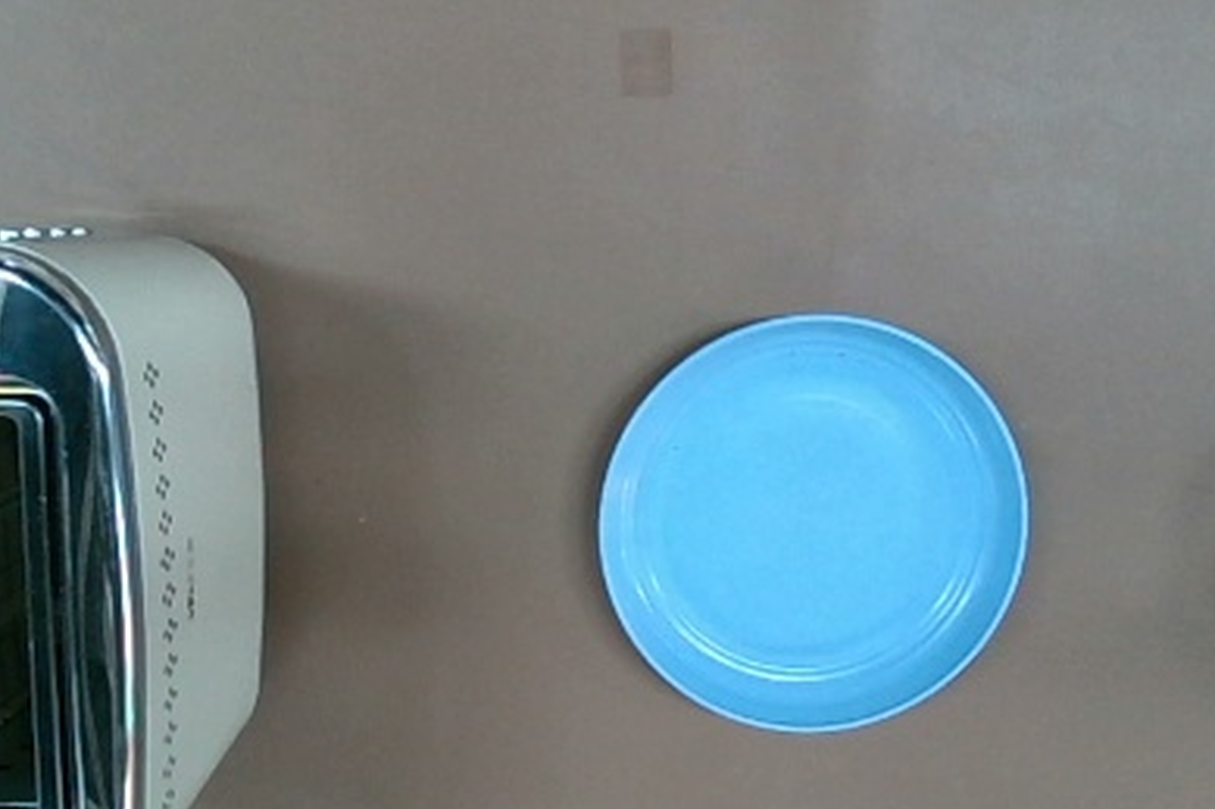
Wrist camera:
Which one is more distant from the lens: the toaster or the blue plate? The blue plate.
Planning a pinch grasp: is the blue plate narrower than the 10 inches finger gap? Yes.
